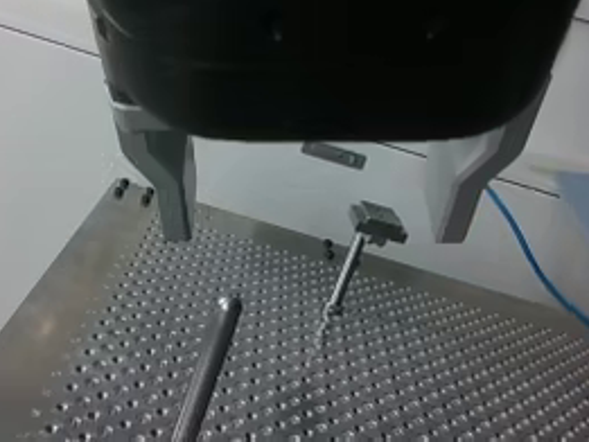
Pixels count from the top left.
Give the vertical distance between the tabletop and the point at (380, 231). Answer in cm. 10.5 centimeters.
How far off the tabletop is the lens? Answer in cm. 31.4 centimeters.
